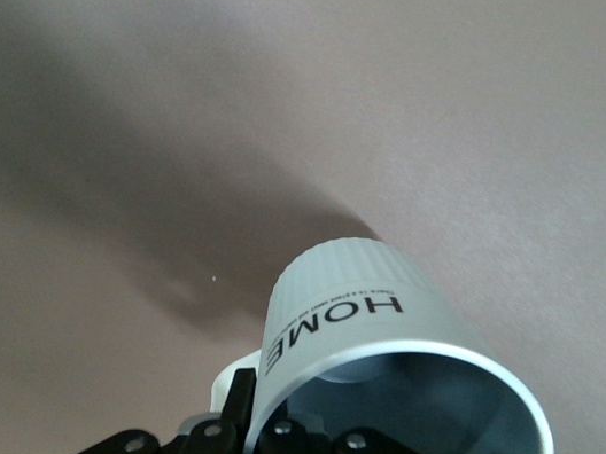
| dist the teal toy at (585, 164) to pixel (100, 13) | Can't see any teal toy |
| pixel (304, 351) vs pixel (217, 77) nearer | Pixel (304, 351) |
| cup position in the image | (378, 378) |
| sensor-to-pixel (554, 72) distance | 21.4 cm |
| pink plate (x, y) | Not visible |
